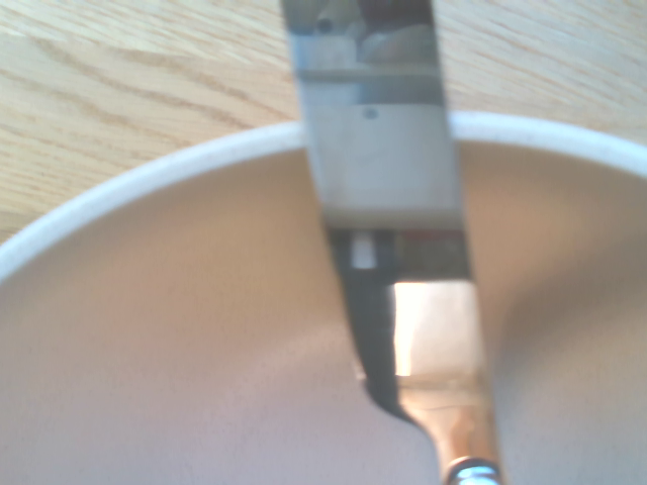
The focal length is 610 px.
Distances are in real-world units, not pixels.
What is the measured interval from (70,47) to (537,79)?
128 millimetres

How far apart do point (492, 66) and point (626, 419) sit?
0.10 meters

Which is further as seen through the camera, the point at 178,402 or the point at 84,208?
the point at 178,402

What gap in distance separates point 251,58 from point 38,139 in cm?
6.2

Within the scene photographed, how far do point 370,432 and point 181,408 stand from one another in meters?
0.05

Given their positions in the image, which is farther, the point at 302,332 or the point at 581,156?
the point at 302,332

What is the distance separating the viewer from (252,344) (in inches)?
5.92

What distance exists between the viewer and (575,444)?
157mm

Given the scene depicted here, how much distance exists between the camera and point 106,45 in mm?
169

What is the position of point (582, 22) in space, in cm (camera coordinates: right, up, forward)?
(7.0, 5.8, 16.7)

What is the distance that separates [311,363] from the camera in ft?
0.51

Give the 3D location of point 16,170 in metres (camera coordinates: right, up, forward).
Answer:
(-0.085, 0.018, 0.170)

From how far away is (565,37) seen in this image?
0.550ft

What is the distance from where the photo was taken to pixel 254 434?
15.9 cm

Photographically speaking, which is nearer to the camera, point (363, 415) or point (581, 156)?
point (581, 156)

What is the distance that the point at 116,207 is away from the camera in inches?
3.23

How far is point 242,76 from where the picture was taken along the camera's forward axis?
0.17 meters

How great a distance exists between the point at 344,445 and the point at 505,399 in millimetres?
43

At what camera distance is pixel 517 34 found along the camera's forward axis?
168 millimetres

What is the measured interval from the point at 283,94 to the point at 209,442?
0.09 m

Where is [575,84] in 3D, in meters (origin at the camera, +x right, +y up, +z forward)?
(0.068, 0.041, 0.168)
